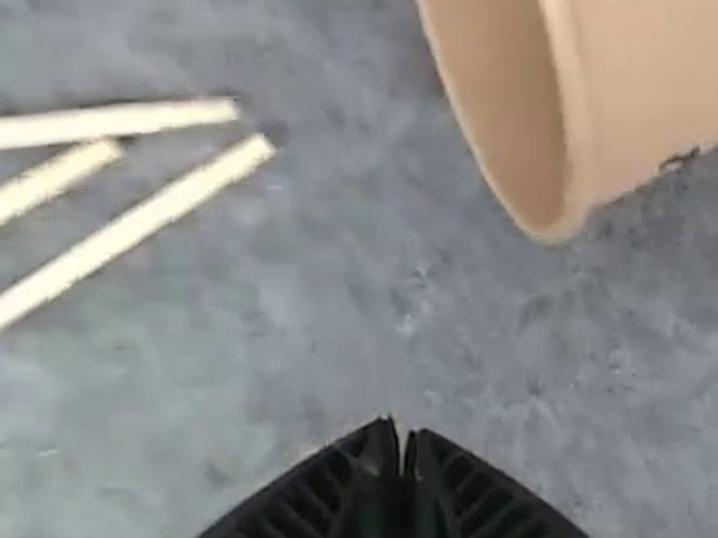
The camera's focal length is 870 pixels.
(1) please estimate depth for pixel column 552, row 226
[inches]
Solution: 5.4 inches.
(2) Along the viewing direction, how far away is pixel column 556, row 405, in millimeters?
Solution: 185 millimeters.
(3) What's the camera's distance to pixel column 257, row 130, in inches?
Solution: 7.2 inches.
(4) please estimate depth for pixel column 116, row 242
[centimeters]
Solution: 18.6 centimeters.
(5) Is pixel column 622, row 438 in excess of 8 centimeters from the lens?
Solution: Yes.
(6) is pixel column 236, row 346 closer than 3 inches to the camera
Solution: No.
